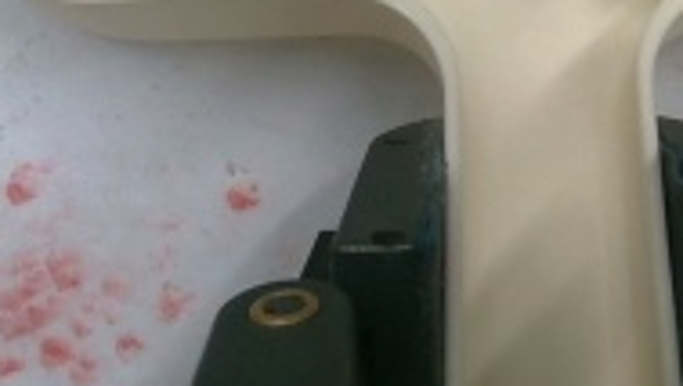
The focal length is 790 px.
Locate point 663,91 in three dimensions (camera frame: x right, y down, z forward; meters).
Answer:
(0.048, -0.015, 0.111)

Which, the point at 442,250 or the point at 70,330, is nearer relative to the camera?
the point at 442,250

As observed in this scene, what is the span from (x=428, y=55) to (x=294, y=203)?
3.4 cm

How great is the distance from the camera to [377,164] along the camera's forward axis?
8.5 centimetres

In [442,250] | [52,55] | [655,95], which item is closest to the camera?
[442,250]

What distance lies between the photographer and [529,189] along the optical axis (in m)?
0.097

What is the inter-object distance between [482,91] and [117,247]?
58 mm

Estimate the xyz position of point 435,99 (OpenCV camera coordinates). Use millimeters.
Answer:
(14, -13, 113)

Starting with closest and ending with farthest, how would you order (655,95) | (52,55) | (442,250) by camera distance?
(442,250), (655,95), (52,55)

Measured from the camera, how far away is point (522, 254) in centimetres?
9.5

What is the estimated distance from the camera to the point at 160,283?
0.396 ft

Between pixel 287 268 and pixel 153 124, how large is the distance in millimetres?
30

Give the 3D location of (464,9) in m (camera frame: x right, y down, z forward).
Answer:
(0.017, -0.025, 0.106)

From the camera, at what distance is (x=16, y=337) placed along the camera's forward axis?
0.403 ft

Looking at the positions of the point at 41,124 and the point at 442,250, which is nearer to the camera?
the point at 442,250

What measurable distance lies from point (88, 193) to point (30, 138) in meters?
0.012

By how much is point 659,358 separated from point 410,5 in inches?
1.92

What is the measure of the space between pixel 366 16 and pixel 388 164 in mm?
21

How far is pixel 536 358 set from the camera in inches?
3.64

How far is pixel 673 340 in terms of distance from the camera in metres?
0.079

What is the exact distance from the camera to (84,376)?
0.393ft

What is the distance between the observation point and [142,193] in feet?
0.407
